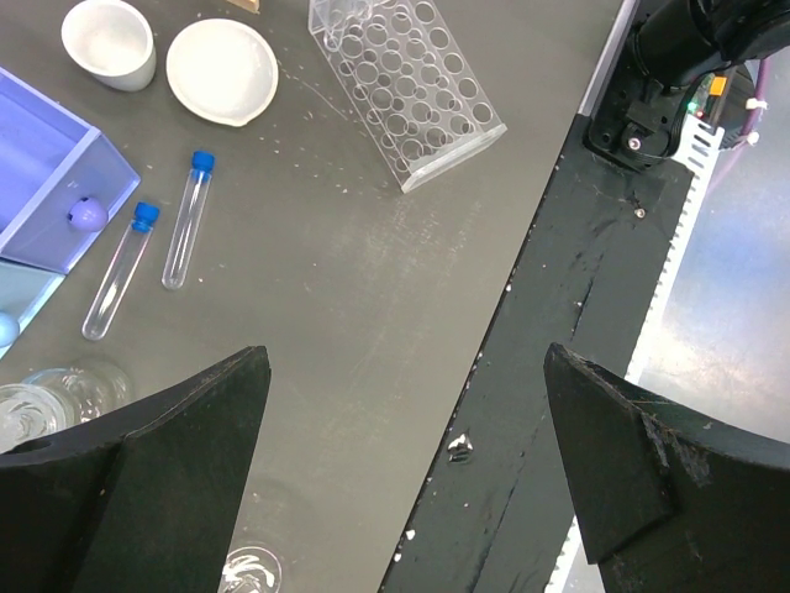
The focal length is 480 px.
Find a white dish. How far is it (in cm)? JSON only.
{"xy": [224, 74], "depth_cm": 30.4}
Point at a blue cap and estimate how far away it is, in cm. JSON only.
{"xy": [201, 159], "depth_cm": 30.1}
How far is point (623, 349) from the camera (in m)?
0.373
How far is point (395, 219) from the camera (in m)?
0.340
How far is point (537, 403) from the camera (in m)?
0.355
